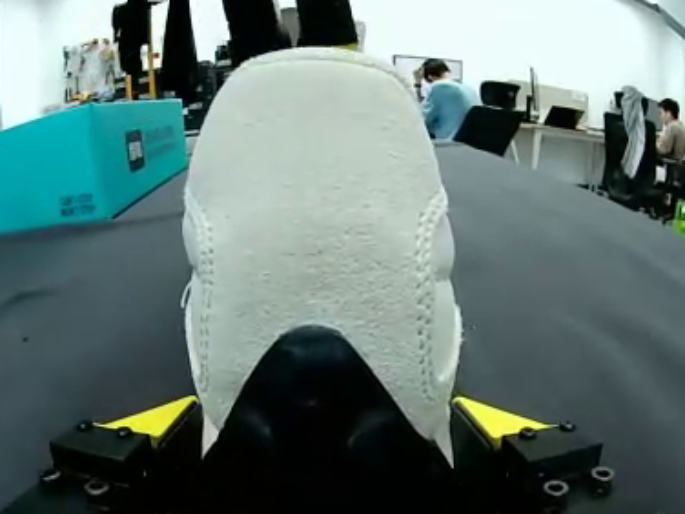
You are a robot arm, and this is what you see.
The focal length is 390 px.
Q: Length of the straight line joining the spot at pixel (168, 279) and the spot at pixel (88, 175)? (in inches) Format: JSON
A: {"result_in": 9.1}
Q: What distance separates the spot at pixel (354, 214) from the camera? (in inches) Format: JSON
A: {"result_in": 3.2}
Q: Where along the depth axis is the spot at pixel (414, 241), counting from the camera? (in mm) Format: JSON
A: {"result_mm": 82}
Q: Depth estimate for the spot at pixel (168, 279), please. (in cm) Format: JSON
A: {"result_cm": 24.7}
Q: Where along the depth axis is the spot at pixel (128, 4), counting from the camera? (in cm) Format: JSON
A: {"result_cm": 175.8}
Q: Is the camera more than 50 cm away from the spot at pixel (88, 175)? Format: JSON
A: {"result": false}
